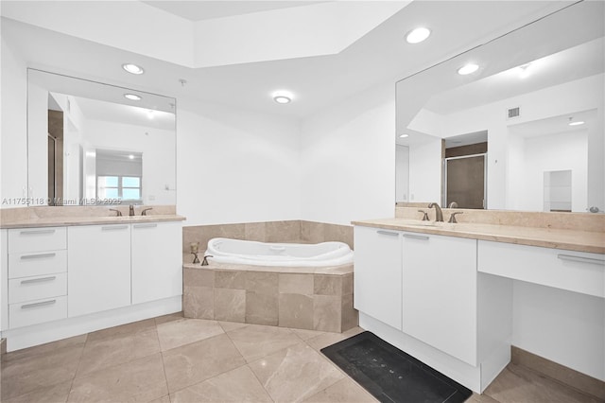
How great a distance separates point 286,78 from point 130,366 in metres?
2.56

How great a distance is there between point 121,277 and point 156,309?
1.44ft

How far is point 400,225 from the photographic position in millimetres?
1760

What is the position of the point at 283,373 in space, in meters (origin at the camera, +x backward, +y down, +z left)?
(-1.58, 1.05, 0.12)

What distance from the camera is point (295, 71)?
232 cm

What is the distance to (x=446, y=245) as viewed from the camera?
1.50 m

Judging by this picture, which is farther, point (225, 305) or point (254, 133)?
point (254, 133)

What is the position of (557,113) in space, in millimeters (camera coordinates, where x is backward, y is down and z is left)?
(-1539, -523, -1523)

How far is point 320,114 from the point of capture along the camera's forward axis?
11.0 feet

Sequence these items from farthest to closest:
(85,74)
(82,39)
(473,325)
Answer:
(85,74) > (82,39) > (473,325)

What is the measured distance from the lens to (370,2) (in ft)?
5.76

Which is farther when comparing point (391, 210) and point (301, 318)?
point (391, 210)

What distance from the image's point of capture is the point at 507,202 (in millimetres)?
1746

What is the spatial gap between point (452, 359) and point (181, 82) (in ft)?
10.3

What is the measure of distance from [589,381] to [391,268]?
3.75 ft

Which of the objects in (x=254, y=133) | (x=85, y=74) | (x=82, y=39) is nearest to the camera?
(x=82, y=39)

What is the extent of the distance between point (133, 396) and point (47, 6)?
2510 mm

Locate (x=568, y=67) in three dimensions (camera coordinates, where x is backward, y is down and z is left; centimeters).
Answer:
(-148, -77, -153)

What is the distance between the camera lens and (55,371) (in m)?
1.60

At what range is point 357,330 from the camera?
2.09m

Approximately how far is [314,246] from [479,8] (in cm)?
244

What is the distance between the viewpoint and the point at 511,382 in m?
1.50

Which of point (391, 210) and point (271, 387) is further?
point (391, 210)
